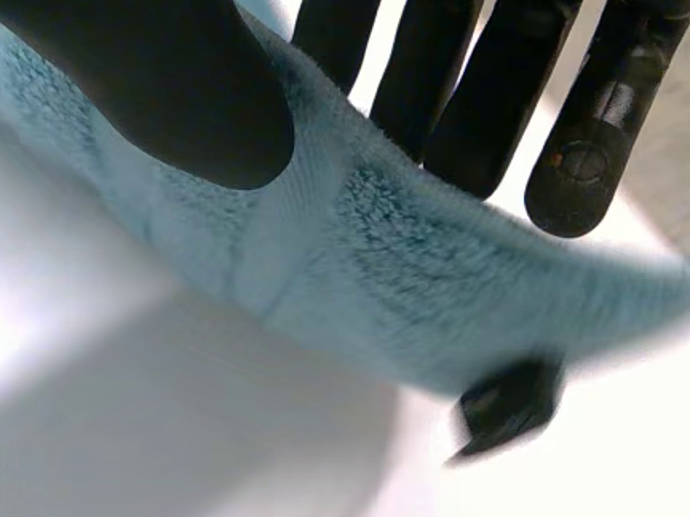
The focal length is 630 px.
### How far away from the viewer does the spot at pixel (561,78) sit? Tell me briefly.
The distance from the camera to the spot at pixel (561,78) is 65.9cm.

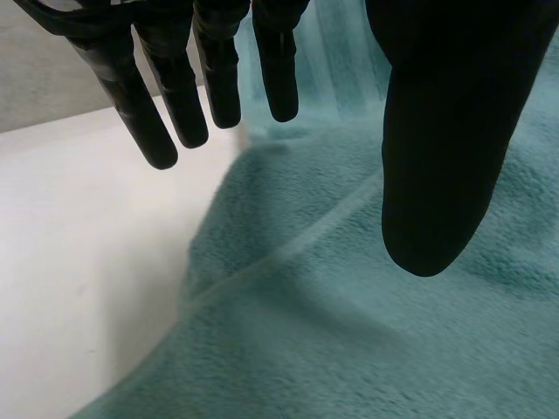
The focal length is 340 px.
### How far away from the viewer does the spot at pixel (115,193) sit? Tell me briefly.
The distance from the camera to the spot at pixel (115,193) is 35.3cm.

